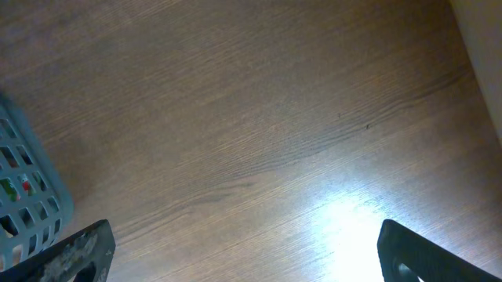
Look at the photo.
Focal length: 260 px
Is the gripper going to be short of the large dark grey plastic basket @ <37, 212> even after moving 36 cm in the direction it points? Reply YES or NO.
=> NO
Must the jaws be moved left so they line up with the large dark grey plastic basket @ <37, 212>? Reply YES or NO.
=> YES
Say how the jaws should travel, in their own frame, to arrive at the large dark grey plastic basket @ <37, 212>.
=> left 23.8 cm, down 12.0 cm, forward 15.0 cm
